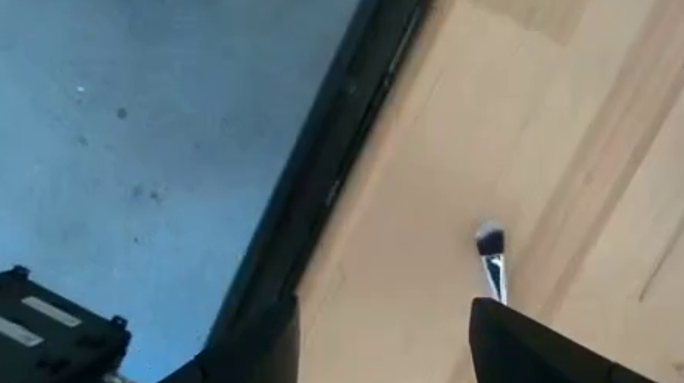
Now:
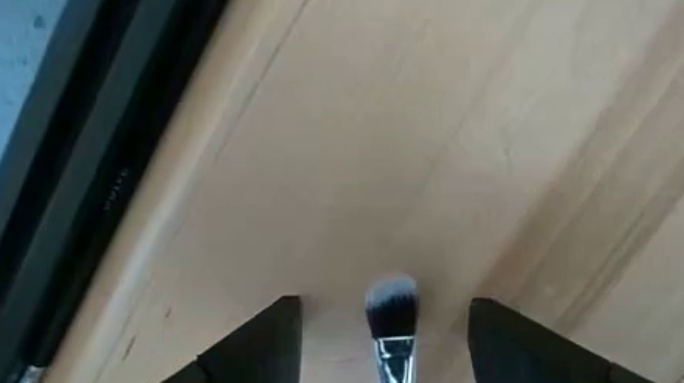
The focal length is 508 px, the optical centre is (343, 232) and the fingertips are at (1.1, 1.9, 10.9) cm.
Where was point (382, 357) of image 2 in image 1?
[486, 267]
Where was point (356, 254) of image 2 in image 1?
[468, 212]
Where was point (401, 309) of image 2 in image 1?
[495, 238]
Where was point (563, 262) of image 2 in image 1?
[580, 205]
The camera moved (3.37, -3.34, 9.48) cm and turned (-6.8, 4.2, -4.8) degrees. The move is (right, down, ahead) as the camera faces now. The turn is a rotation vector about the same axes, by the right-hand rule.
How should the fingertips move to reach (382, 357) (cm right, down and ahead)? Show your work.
Match in image 1: (486, 267)
Lens distortion: small
With the camera's turn undone = (486, 267) rotated by (6.8, -4.2, 4.8) degrees = (445, 217)
Parallax in y = 217 - 357 = -140 px
Pixels from centre = 217 - 232 = -15 px
Depth = (focal length * move down - pixels from centre * move ahead) / parallax = (508 * (-3.34) - (-15) * 9.48) / (-140) = (-1696.72 - (-142.2)) / (-140) = -1554.52 / (-140) = 11.1 cm
Right of the camera = (x - centre x) * depth / focal length = (382 - 343) * 11.1 / 508 = 0.9 cm
Down from the camera = (y - centre y) * depth / focal length = (357 - 232) * 11.1 / 508 = 2.7 cm
From the fingertips = (right, down, depth) - fingertips = (0.9, 2.7, 11.1) - (1.1, 1.9, 10.9) = (-0.2, 0.8, 0.2) cm
Would closing now pinch that exact spot? yes
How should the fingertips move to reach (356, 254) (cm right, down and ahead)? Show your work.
Match in image 1: (468, 212)
Lens distortion: small
With the camera's turn undone = (468, 212) rotated by (6.8, -4.2, 4.8) degrees = (434, 161)
Parallax in y = 161 - 254 = -93 px
Pixels from centre = 161 - 232 = -71 px
Depth = (focal length * move down - pixels from centre * move ahead) / parallax = (508 * (-3.34) - (-71) * 9.48) / (-93) = (-1696.72 - (-673.08)) / (-93) = -1023.64 / (-93) = 11.0 cm
Right of the camera = (x - centre x) * depth / focal length = (356 - 343) * 11.0 / 508 = 0.3 cm
Down from the camera = (y - centre y) * depth / focal length = (254 - 232) * 11.0 / 508 = 0.5 cm
From the fingertips = (right, down, depth) - fingertips = (0.3, 0.5, 11.0) - (1.1, 1.9, 10.9) = (-0.8, -1.4, 0.1) cm
Would closing now pinch that exact spot? maybe
